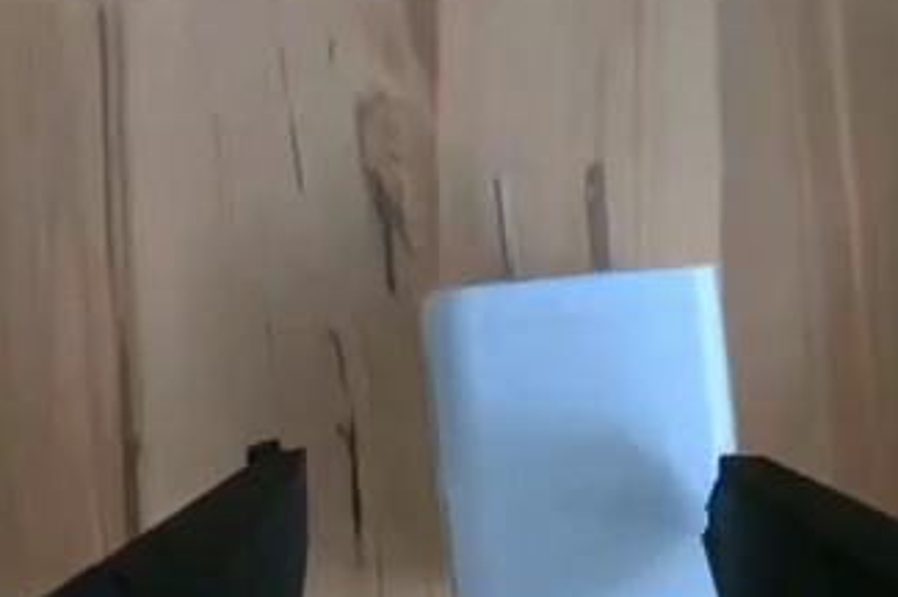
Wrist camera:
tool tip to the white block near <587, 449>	1 cm
